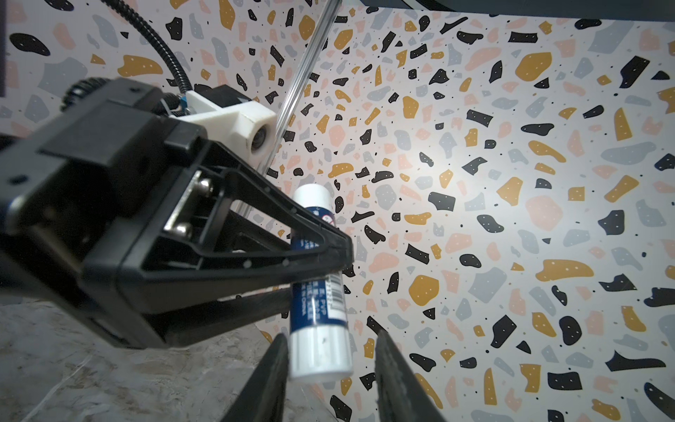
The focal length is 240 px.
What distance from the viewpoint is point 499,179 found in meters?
0.493

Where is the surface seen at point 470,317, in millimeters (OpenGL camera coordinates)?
(275, -201, -469)

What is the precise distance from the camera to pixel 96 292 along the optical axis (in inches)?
2.62

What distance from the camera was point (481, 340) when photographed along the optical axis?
45.3cm

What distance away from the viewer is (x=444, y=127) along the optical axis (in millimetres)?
564

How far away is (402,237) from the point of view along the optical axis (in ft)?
1.835

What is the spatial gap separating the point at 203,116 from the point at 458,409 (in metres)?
0.602

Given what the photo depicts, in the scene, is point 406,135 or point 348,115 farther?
point 348,115

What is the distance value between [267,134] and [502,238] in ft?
1.635

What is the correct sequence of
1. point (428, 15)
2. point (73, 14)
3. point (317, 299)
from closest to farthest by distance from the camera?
point (317, 299) → point (73, 14) → point (428, 15)

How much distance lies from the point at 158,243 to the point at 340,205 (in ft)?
1.903

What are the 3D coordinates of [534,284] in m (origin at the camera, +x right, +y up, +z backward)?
(0.371, -0.129, -0.433)

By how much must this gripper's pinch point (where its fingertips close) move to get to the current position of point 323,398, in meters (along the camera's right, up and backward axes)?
(-0.020, -0.377, -0.475)

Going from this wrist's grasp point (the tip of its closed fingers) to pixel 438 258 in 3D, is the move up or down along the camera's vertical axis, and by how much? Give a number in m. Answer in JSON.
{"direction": "down", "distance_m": 0.050}

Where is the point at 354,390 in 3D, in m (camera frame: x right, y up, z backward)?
(0.053, -0.391, -0.543)

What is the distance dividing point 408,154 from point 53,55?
69.7cm

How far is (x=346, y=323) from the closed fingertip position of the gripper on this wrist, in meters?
0.010

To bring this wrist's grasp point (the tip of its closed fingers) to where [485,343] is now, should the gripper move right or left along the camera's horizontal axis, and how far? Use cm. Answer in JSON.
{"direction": "right", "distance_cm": 29.4}

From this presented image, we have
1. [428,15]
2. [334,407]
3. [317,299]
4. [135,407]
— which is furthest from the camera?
[428,15]

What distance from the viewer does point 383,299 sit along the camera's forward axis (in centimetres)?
55.2

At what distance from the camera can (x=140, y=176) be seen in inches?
2.99

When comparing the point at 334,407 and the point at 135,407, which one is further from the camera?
the point at 334,407

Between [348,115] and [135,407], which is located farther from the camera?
[348,115]

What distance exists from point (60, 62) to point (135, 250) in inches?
23.09

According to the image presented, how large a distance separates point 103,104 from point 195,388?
1.714ft

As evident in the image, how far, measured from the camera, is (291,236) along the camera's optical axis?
120 millimetres

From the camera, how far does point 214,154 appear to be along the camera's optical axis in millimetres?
106
